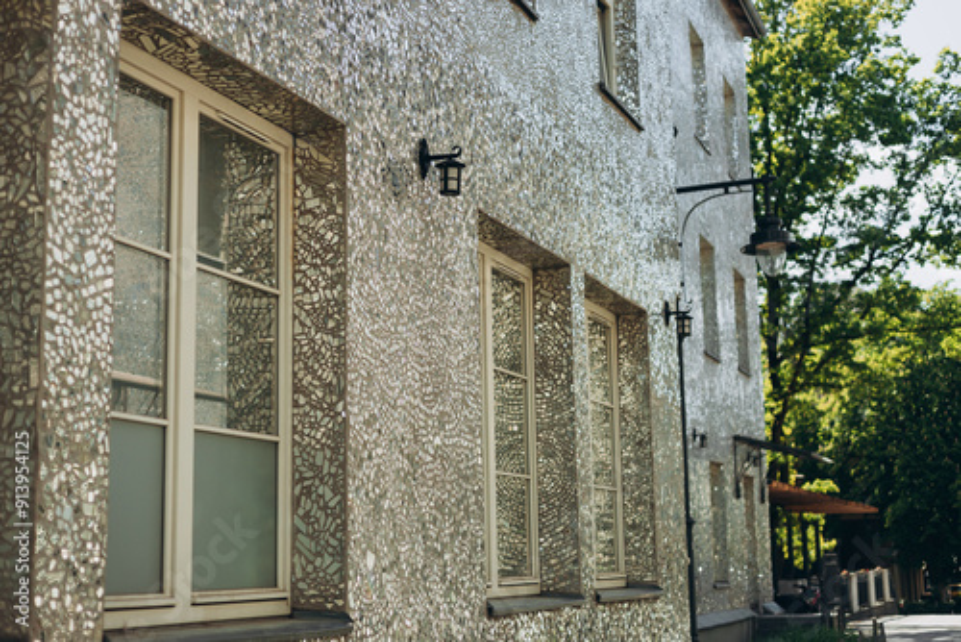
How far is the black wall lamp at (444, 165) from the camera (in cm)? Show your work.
Edges: (454, 146), (453, 196)
Physical size ≈ 24.7 cm
Size in pixels = √((454 − 453)² + (196 − 146)²) = 50 px
Focal length ≈ 1210 px
Distance from the camera = focal length × physical size ÷ size in pixels = 1210 × 24.7 ÷ 50 = 597.7 cm
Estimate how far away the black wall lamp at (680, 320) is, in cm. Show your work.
Edges: (664, 302), (691, 335)
Physical size ≈ 39.1 cm
Size in pixels = √((691 − 664)² + (335 − 302)²) = 43 px
Distance from the camera = focal length × physical size ÷ size in pixels = 1210 × 39.1 ÷ 43 = 1100.3 cm
